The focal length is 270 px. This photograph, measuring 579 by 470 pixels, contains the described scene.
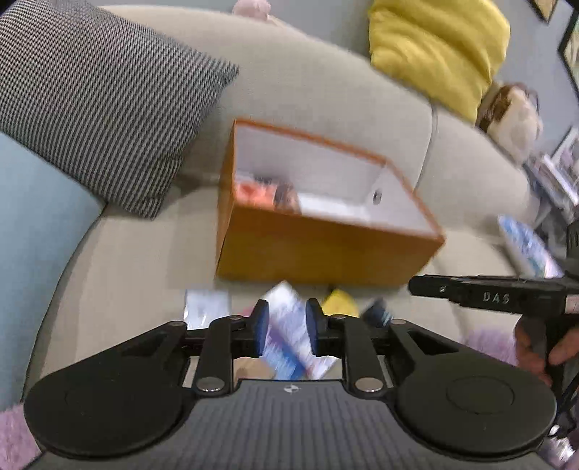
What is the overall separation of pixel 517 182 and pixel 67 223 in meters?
1.134

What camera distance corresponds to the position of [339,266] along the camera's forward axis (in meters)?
0.315

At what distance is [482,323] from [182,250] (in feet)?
1.721

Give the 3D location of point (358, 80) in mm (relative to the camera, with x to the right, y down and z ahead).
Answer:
(123, -297, 417)

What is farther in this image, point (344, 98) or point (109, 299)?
point (344, 98)

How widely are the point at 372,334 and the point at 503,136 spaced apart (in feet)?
2.907

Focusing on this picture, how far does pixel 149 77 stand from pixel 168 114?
0.060m

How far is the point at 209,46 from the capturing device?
12.58 inches

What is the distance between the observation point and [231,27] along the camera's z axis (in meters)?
0.317

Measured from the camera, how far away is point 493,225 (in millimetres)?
713

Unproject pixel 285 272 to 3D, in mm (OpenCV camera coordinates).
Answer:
(-8, 38, 313)

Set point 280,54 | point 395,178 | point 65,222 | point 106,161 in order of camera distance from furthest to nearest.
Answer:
point 395,178, point 280,54, point 106,161, point 65,222

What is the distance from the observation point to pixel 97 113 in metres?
0.238

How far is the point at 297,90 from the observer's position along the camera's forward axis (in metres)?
0.401

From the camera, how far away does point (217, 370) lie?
0.064 m

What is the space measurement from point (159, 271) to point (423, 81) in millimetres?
602

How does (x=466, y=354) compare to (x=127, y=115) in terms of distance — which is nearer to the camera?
(x=466, y=354)

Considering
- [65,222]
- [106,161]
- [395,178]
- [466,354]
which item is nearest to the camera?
[466,354]

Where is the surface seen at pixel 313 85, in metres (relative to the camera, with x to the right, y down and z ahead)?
(0.037, -0.268, 0.403)

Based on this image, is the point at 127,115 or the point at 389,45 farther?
the point at 389,45

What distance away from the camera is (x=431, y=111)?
484 millimetres

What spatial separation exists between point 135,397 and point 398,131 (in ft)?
1.868

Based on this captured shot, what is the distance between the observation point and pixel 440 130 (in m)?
0.505
